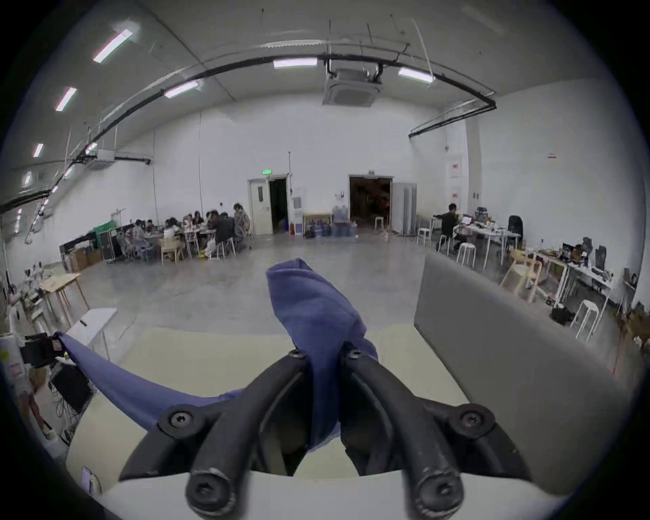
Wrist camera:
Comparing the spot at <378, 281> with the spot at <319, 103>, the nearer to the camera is the spot at <378, 281>.
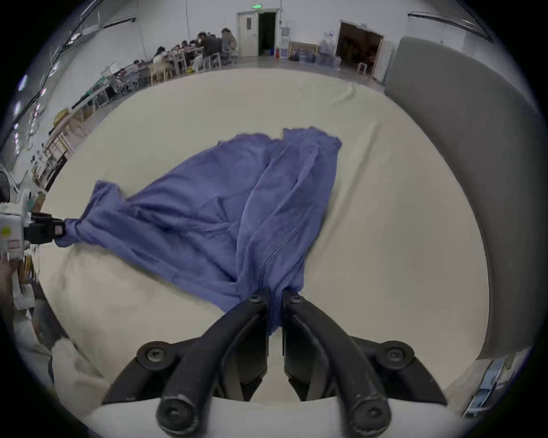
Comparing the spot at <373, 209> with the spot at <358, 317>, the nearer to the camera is the spot at <358, 317>.
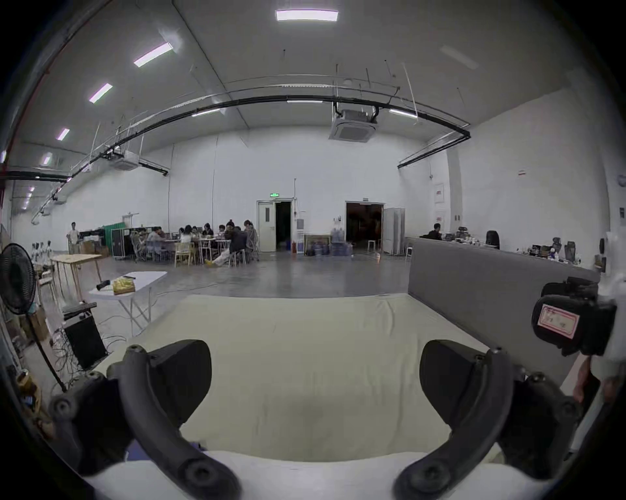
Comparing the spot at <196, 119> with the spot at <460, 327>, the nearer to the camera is the spot at <460, 327>.
